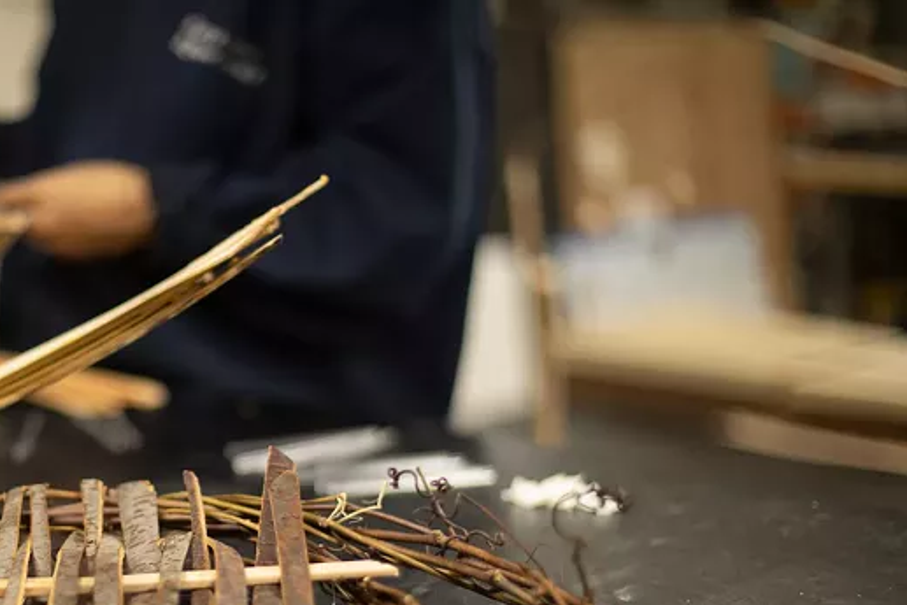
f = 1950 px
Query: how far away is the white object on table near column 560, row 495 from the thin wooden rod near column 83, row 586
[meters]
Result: 0.39
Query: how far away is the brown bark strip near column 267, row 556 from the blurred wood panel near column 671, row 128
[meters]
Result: 2.48
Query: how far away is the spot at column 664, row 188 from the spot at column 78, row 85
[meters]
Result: 1.73
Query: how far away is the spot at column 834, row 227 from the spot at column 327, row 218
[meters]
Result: 2.65
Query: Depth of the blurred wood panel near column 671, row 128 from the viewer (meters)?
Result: 3.30
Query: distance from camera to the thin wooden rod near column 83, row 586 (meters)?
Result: 0.99
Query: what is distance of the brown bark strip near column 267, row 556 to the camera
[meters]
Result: 1.01
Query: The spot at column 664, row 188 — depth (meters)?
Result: 3.28
